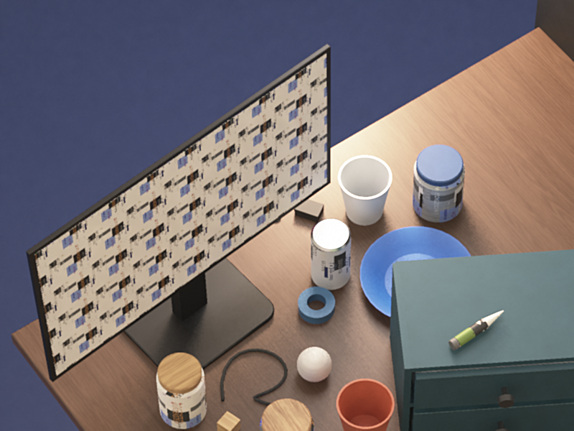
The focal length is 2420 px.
**Question:** Could you estimate how far the monitor at [186, 232] is from the camera (m)? Just the number.
**Answer:** 3.80

**Question:** Is it more than 3 m from the camera to the cup at [365, 406]? Yes or no?
**Answer:** Yes.

**Question:** How far off is the marker at [472, 331] from whoever took this picture (m)? Just the number.
**Answer:** 3.72

**Question:** Can you tell if point [194, 141] is more than 2 m away from the camera? Yes or no?
**Answer:** Yes.

**Question:** I want to know how far the can at [330, 253] is from the camera. I need it in m. Just the number.
**Answer:** 3.96

